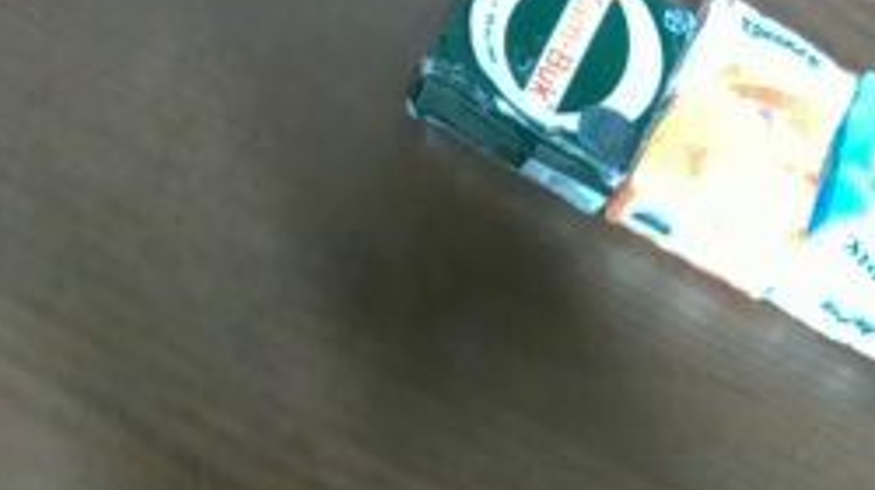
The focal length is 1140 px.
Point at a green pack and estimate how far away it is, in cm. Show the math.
Pixel: (540, 78)
Edges: (457, 5), (652, 115)
Apparent size = sqrt((652 - 457)**2 + (115 - 5)**2) = 224 px
True size ~ 6.0 cm
Distance from the camera = focal length * true size / apparent size = 1140 * 6.0 / 224 = 30.5 cm
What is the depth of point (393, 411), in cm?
29.4
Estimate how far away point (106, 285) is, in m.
0.281
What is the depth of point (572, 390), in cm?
31.0
